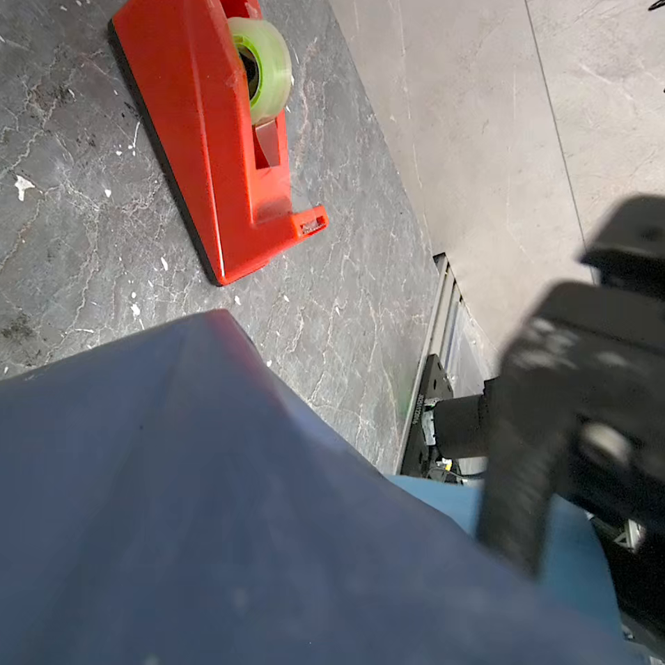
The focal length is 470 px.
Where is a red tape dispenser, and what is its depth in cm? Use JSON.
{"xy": [221, 130], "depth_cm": 25.6}
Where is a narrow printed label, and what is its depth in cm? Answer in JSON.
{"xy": [430, 428], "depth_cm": 51.6}
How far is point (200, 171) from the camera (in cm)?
26.9
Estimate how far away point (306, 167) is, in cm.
42.7
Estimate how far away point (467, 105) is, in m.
0.61
